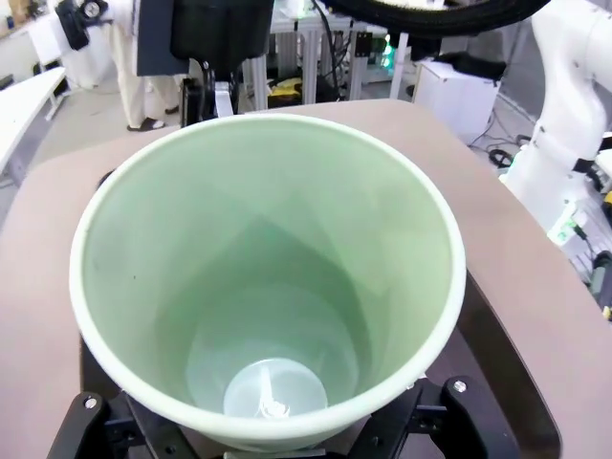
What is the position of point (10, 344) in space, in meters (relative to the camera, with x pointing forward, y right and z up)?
(0.220, -0.256, -0.096)

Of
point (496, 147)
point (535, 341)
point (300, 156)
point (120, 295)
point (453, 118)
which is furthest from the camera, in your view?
point (496, 147)

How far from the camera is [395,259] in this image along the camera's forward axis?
108mm

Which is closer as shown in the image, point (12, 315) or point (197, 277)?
point (197, 277)

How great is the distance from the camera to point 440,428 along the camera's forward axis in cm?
9.0

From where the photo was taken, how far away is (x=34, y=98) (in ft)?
2.091

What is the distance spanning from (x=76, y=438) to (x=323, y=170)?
4.51 inches

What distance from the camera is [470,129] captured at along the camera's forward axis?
6.158 ft

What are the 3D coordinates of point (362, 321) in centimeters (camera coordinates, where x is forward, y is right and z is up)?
(13.2, 2.5, -3.3)

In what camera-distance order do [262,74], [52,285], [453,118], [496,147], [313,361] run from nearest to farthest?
[313,361]
[52,285]
[262,74]
[453,118]
[496,147]

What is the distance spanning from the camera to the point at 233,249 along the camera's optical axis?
138 millimetres

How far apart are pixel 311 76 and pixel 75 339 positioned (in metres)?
1.732

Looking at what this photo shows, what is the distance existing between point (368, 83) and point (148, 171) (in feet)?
9.060

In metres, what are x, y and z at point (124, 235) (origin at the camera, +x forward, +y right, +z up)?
(0.096, -0.052, 0.000)

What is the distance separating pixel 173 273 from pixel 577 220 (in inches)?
25.38

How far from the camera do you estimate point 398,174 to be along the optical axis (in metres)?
0.099

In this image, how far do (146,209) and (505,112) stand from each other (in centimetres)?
309.3

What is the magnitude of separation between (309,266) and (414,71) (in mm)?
2529

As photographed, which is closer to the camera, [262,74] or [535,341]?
[535,341]

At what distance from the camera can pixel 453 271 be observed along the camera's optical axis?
0.246 feet

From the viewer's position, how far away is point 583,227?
0.469 metres

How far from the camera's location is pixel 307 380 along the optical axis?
168 mm

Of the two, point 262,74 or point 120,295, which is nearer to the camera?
point 120,295
